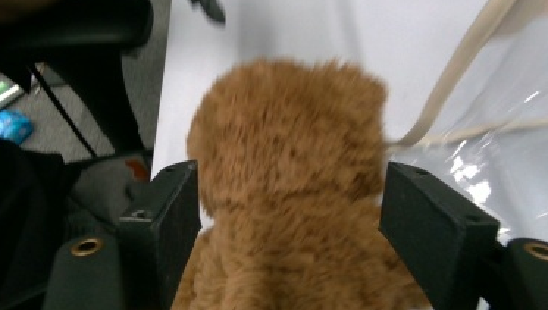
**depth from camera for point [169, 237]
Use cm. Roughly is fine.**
Approximately 7 cm.

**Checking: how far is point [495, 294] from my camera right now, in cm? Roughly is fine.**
That's 6 cm.

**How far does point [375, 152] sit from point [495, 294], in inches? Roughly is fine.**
Approximately 5 in.

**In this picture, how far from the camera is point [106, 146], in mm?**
Around 1103 mm.

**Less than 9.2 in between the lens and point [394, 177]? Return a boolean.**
True

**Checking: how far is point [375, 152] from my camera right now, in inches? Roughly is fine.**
That's 8 in.

